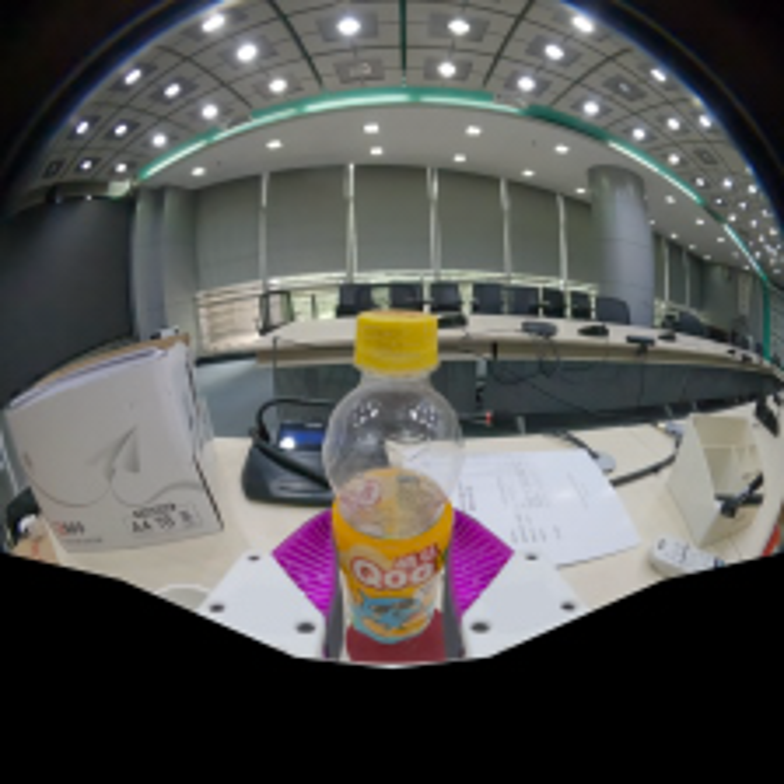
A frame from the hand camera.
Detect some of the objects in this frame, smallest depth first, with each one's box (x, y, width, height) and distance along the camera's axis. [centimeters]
1. white paper sheet: [452, 452, 188, 115]; 31.5 cm
2. black office chair: [595, 298, 35, 28]; 259.4 cm
3. black office chair: [336, 284, 42, 34]; 415.0 cm
4. black office chair: [388, 284, 36, 28]; 423.1 cm
5. black office chair: [259, 290, 35, 46]; 441.9 cm
6. black office chair: [472, 284, 32, 31]; 447.3 cm
7. black office chair: [430, 280, 32, 32]; 456.2 cm
8. black office chair: [508, 287, 31, 28]; 471.6 cm
9. black office chair: [539, 287, 28, 31]; 489.8 cm
10. black office chair: [570, 290, 22, 32]; 510.6 cm

